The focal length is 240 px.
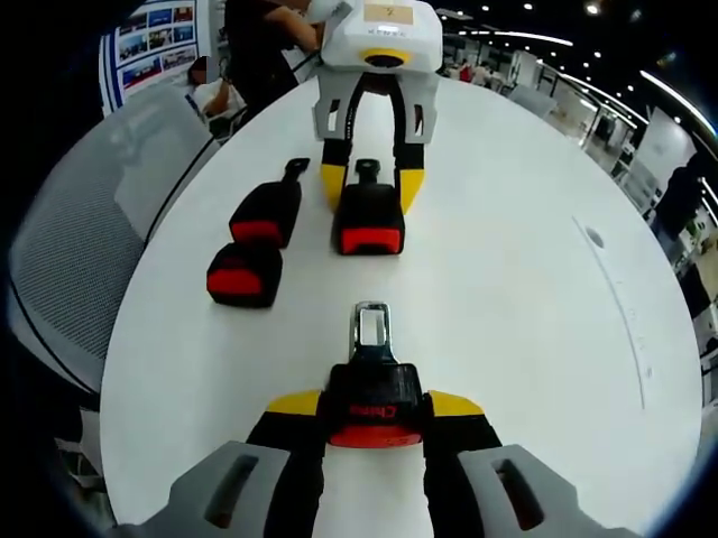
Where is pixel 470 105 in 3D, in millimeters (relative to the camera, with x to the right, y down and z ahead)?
(332, -550, 558)

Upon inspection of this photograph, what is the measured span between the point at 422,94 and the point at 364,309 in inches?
6.98

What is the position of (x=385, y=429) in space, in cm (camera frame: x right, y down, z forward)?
(0.9, 7.2, 9.6)

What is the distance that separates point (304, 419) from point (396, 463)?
7.6 cm

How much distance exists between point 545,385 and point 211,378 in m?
0.245

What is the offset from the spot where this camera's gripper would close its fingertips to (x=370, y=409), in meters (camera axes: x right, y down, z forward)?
(-0.002, 0.000, -0.026)

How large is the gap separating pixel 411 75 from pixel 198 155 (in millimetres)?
373

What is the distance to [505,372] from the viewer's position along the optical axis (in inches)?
5.44

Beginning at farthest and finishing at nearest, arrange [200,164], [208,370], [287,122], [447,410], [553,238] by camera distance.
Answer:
1. [287,122]
2. [200,164]
3. [553,238]
4. [208,370]
5. [447,410]

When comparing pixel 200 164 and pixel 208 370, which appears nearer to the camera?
pixel 208 370

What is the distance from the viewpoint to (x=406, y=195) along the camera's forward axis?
0.198 metres

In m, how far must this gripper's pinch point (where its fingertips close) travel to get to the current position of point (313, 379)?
0.038

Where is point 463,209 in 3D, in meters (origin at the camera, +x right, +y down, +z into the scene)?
(0.104, -0.074, 0.232)

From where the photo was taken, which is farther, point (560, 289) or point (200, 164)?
point (200, 164)

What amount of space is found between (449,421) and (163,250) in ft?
0.973

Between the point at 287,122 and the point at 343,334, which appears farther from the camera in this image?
the point at 287,122

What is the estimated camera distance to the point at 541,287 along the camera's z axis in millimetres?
179

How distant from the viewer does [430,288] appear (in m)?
0.176

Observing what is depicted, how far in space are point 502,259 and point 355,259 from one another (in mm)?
135

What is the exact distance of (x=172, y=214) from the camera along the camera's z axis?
8.95 inches

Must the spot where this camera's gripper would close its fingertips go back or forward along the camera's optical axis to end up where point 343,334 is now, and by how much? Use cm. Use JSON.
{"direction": "forward", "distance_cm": 2.8}

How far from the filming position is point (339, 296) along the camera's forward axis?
6.68 inches

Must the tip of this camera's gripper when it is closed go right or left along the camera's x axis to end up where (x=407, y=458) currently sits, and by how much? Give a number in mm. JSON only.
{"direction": "right", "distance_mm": 20}

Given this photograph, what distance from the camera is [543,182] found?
30.0 cm

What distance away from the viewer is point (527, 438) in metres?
0.109

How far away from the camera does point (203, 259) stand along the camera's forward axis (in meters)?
0.185

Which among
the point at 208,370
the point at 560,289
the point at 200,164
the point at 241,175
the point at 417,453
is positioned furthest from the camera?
the point at 200,164
